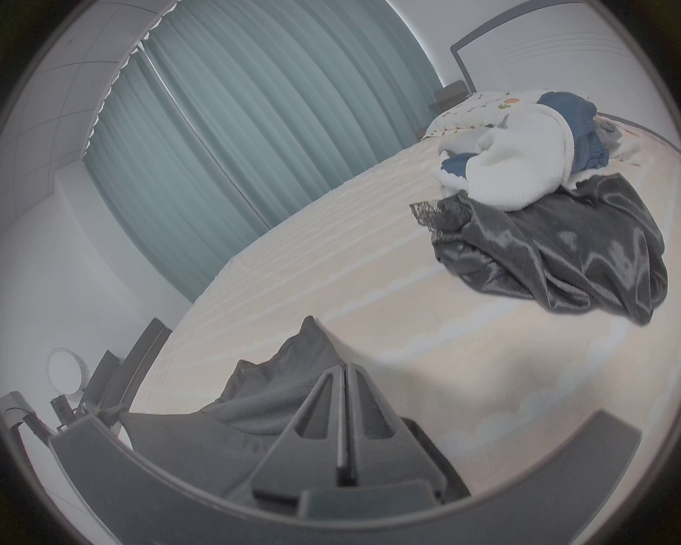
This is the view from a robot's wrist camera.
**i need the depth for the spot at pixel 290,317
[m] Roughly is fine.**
0.27

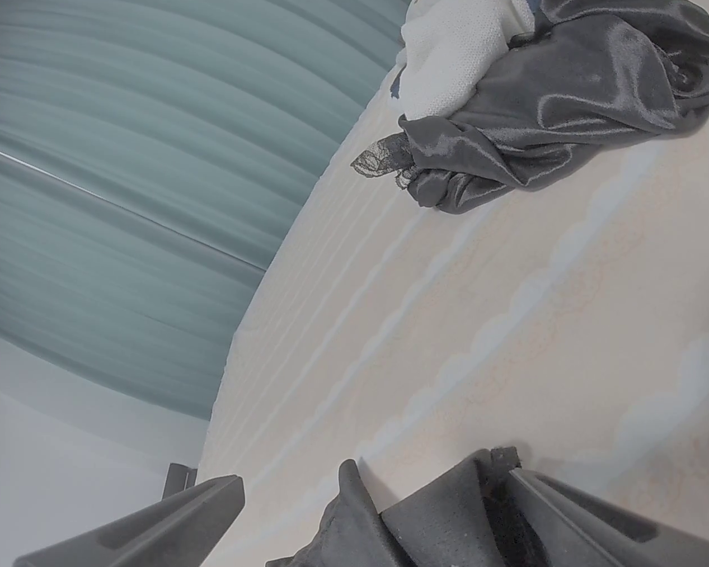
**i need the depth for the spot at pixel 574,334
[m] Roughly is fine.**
0.10

